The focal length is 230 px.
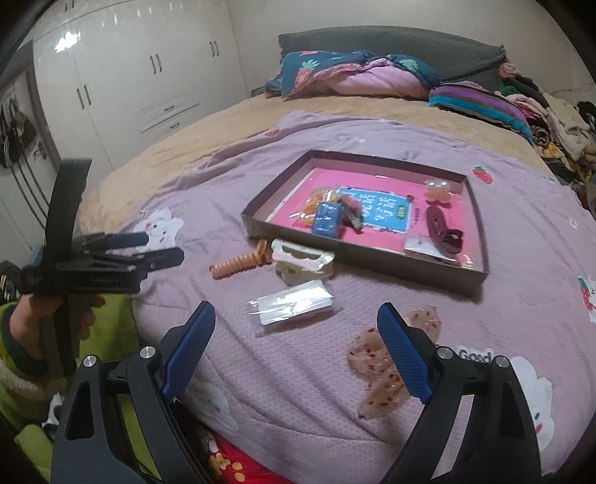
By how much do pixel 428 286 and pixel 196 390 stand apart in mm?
287

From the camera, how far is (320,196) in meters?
0.33

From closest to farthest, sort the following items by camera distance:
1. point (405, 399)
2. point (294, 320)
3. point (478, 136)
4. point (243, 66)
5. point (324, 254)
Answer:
point (405, 399)
point (294, 320)
point (324, 254)
point (478, 136)
point (243, 66)

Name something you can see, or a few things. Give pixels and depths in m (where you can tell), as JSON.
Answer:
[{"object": "plastic packet", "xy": [291, 307], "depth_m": 0.213}, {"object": "tray", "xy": [480, 238], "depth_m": 0.213}, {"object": "scrunchie", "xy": [376, 376], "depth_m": 0.149}, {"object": "coil hair tie", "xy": [238, 263]}]

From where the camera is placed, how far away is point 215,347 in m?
0.20

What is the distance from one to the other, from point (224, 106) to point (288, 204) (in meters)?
2.64

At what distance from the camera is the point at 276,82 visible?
1.35 metres

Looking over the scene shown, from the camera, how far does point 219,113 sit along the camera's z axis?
1271 millimetres

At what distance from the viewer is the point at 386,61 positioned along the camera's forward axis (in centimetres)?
96.9

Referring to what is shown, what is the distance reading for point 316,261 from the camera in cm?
24.4

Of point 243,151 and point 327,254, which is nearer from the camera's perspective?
point 327,254

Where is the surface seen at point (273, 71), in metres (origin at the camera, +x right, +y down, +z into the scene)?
(-0.259, -2.030, 2.102)

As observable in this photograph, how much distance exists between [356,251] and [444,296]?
0.11 meters

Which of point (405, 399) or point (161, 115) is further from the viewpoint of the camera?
point (161, 115)

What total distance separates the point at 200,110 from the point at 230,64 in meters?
0.77

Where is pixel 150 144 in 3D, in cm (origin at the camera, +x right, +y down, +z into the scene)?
(-141.3, -97.5, 173.0)

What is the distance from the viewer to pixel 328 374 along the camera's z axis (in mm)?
172

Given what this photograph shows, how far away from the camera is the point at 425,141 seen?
0.49 m
